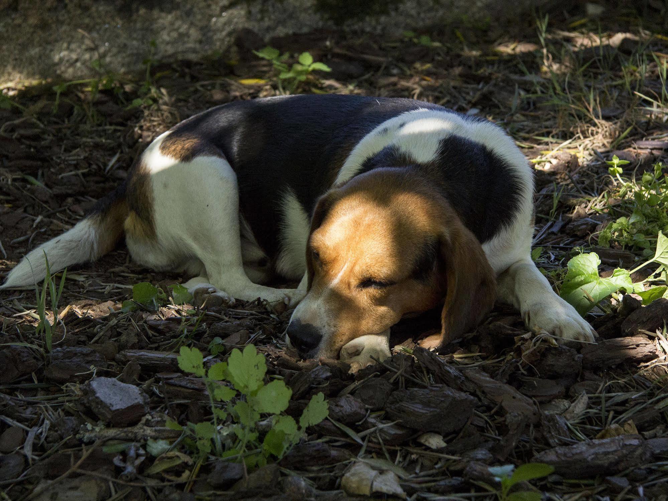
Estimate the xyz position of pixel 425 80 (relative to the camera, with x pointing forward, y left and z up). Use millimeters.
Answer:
(5824, -798, 1474)

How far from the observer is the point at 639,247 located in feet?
12.5

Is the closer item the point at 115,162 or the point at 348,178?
the point at 348,178

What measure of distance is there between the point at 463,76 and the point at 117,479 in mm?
4696

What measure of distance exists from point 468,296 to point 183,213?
6.84 ft

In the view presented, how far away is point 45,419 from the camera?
2479 mm

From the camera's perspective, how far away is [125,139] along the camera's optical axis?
5242mm

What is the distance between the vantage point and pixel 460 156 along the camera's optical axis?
10.8ft

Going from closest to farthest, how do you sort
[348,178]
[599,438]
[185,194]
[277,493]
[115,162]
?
[277,493]
[599,438]
[348,178]
[185,194]
[115,162]

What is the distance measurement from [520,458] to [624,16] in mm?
5761

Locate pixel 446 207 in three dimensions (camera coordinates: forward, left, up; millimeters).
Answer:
(2941, -492, 188)

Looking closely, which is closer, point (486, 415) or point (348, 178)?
point (486, 415)

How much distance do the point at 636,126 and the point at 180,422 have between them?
4039 millimetres

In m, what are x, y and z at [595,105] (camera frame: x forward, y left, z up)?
(5.22, -2.04, 1.13)

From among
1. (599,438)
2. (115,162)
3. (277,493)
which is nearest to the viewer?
(277,493)

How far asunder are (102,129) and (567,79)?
12.5 feet

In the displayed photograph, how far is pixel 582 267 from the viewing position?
324 centimetres

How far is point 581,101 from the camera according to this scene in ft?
17.5

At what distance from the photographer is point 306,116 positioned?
13.3ft

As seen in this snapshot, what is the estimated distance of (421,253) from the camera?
2822 mm

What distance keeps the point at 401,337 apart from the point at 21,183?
322cm

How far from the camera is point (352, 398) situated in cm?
252

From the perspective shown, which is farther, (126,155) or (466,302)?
(126,155)
